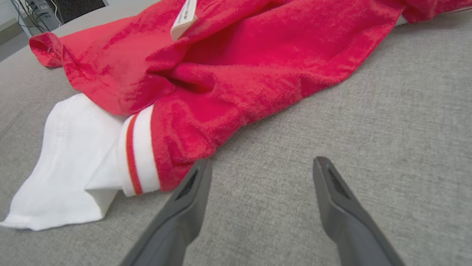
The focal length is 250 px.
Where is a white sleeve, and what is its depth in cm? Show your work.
Location: (81, 164)
Endpoints: (47, 229), (104, 110)
Span in the image = √((104 - 47)² + (229 - 110)²) = 132 px
Physical span ≈ 8.2 cm
Distance from the camera = focal length · physical span / span in the image = 250 · 8.2 / 132 = 15.5 cm
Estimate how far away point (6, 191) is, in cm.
17.2
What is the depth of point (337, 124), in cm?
14.0
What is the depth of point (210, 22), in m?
0.153
